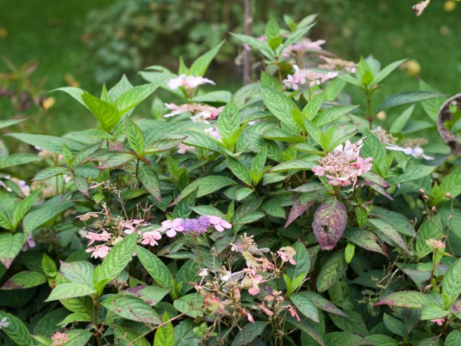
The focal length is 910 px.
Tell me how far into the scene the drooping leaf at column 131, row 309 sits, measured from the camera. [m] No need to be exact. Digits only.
1.13
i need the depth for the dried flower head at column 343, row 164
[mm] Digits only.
1156
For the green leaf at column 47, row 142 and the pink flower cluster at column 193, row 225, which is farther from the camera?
green leaf
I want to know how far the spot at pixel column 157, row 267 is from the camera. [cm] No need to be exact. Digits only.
118
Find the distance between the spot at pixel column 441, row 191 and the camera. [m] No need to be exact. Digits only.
1.41
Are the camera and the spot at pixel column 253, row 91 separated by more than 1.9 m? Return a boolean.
False
